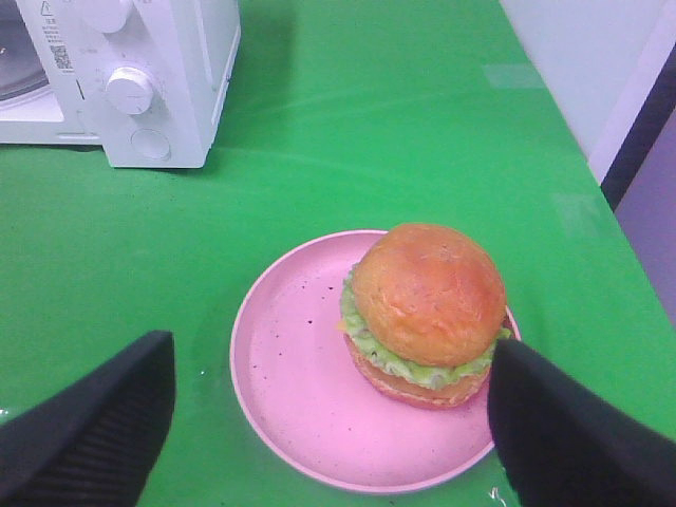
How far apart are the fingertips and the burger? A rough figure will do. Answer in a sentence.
The straight-line distance between the gripper tips and the burger is 8 inches.
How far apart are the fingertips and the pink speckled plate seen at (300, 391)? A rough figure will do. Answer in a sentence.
The straight-line distance between the gripper tips and the pink speckled plate is 11 inches.
